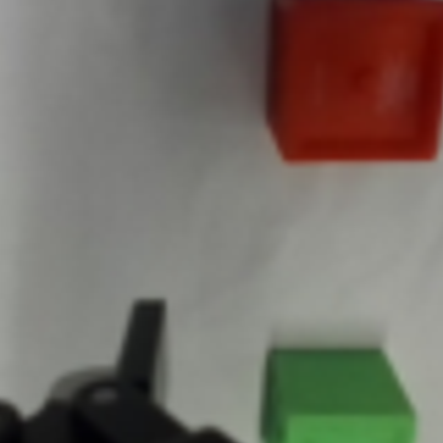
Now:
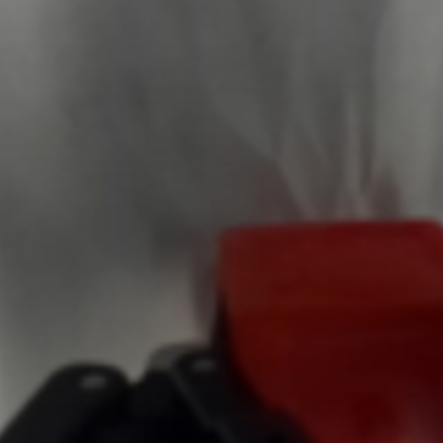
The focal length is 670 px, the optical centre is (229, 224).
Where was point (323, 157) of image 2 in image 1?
out of view
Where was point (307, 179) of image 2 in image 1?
out of view
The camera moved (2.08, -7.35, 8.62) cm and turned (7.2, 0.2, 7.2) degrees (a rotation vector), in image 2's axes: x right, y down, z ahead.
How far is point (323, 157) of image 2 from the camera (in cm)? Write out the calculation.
Match in image 1: out of view, so can't triangulate
Depth by eye: about 18.1 cm
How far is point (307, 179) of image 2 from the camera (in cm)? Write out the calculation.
Match in image 1: out of view, so can't triangulate
Depth by eye: about 18.2 cm
